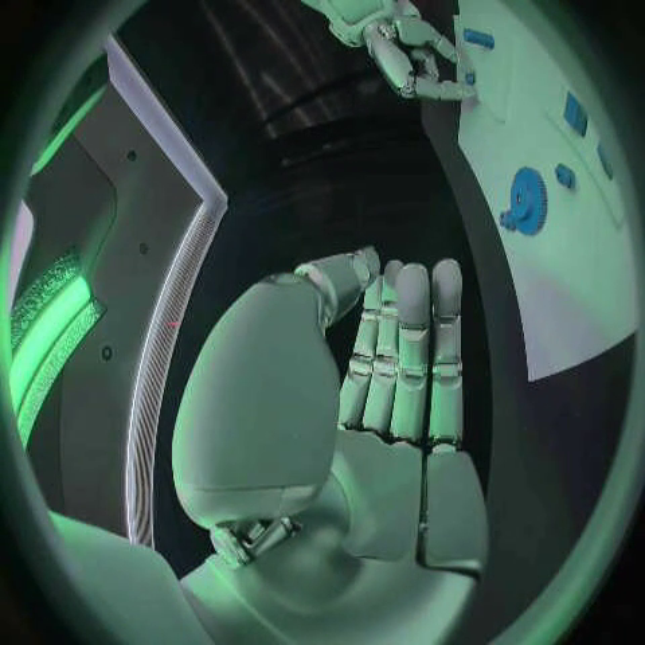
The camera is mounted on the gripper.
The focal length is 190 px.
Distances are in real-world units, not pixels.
The estimated distance from the spot at column 359, row 225 to the spot at column 238, row 180 is 135.5 centimetres.
The camera is separated from the spot at column 303, row 141 by 113.5 centimetres.
From where the picture was taken, the spot at column 343, row 175 is about 100.5 centimetres away.
The scene depth at the spot at column 280, row 231 is 104.2 centimetres.
The difference in camera distance, the spot at column 238, row 180 minus the spot at column 359, row 225, is 58.4 centimetres.
From the lens, the spot at column 294, row 178 is about 118.5 centimetres away.
